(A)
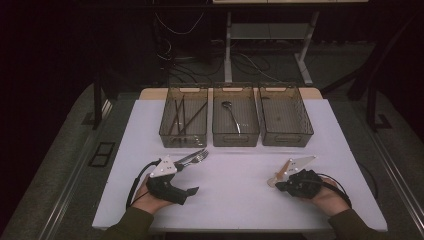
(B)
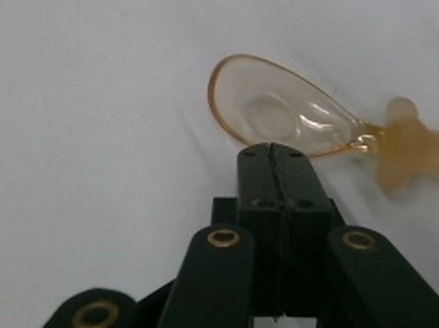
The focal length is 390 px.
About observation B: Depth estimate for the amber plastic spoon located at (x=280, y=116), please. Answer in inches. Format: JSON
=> {"result_in": 4.6}
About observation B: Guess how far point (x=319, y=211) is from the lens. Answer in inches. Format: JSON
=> {"result_in": 2.8}
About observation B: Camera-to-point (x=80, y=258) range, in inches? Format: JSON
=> {"result_in": 4.3}
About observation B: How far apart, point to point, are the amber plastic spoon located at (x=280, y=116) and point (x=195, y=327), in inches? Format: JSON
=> {"result_in": 3.1}
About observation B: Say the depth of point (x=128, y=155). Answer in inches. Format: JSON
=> {"result_in": 4.6}
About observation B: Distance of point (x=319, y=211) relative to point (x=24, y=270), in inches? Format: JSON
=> {"result_in": 3.3}
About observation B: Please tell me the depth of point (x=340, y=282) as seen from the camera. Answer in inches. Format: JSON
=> {"result_in": 2.5}
